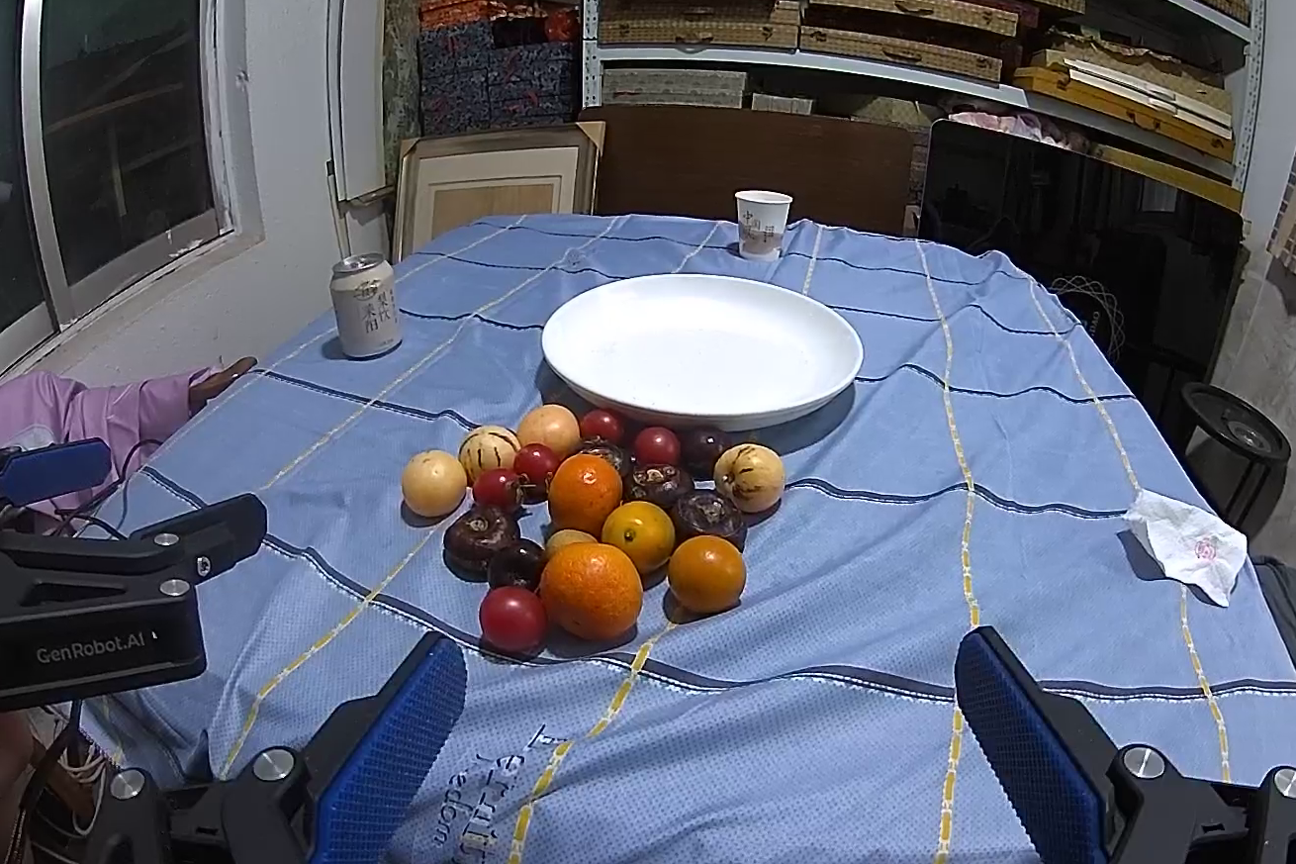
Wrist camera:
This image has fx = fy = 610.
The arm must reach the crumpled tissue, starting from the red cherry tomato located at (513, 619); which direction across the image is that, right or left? Right
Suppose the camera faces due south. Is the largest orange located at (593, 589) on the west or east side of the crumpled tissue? East
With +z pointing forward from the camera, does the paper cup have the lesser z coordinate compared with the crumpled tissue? No
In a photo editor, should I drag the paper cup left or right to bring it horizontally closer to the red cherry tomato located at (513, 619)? Left
